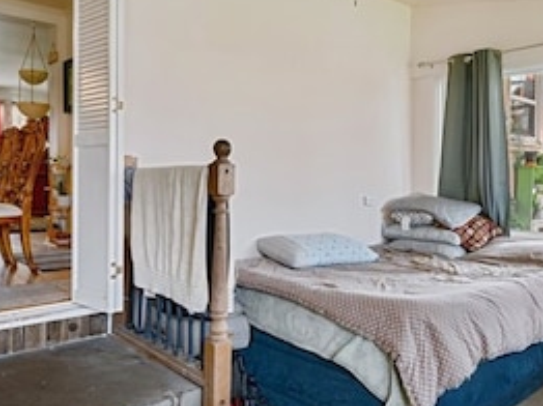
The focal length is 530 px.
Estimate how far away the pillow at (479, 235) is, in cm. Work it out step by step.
Endpoints: (460, 245), (495, 221)
Real size: about 31.9 cm
Apparent size = sqrt((495 - 460)^2 + (245 - 221)^2) = 42 px
Depth = focal length * real size / apparent size = 530 * 31.9 / 42 = 402.5 cm
